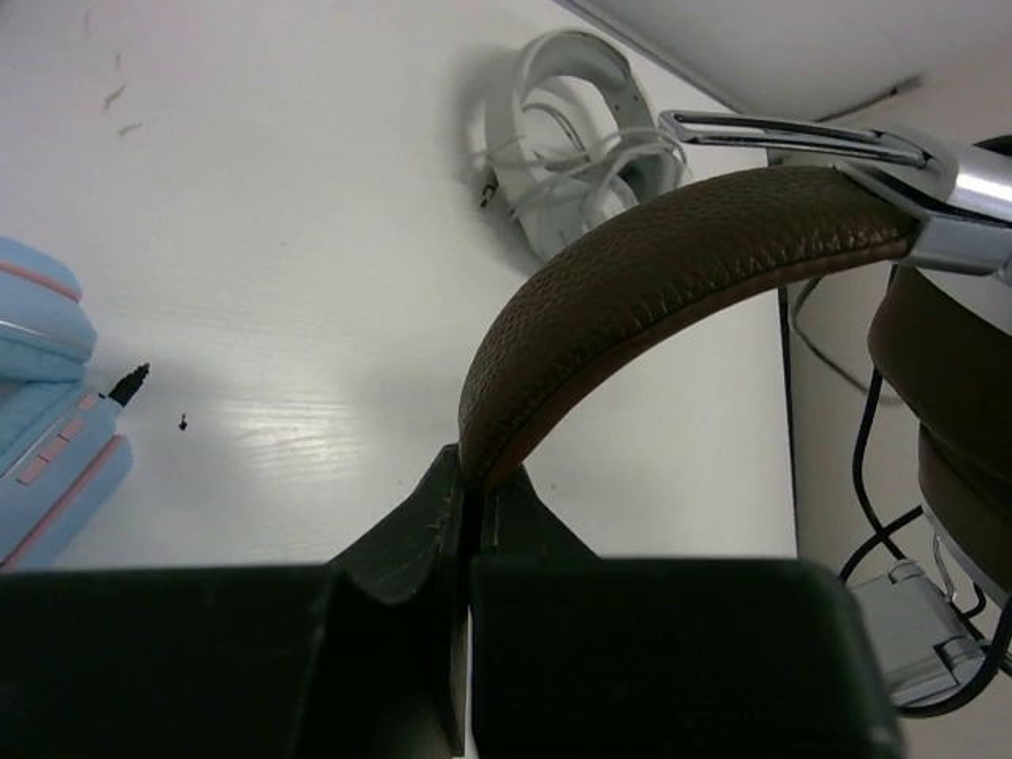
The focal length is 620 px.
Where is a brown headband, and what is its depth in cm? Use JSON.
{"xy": [739, 236], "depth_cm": 9.2}
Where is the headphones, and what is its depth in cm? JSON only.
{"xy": [566, 196], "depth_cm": 44.9}
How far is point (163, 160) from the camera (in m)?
0.341
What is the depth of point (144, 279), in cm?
33.0
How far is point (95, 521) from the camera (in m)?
0.306
